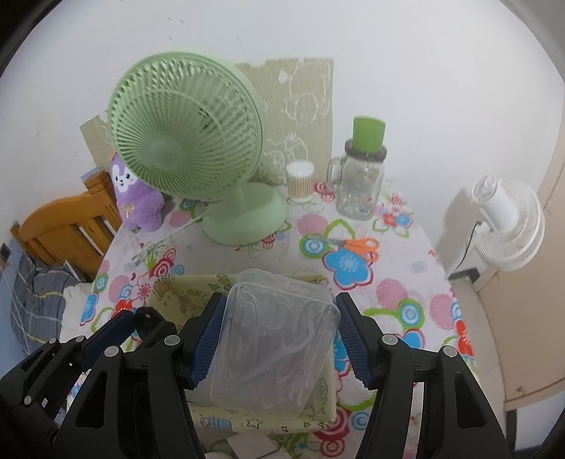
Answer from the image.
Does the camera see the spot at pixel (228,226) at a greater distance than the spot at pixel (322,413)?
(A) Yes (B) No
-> (A) Yes
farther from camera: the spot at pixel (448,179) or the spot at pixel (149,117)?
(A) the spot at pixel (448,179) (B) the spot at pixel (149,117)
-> (A) the spot at pixel (448,179)
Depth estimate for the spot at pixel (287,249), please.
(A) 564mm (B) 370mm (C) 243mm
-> (B) 370mm
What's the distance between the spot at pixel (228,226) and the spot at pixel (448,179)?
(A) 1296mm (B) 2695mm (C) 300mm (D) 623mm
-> (D) 623mm
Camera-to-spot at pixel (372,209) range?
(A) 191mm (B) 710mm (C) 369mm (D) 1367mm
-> (C) 369mm
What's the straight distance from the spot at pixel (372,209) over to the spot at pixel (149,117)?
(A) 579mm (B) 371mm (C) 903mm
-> (B) 371mm
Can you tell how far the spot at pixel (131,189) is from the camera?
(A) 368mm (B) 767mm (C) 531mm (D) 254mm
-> (A) 368mm
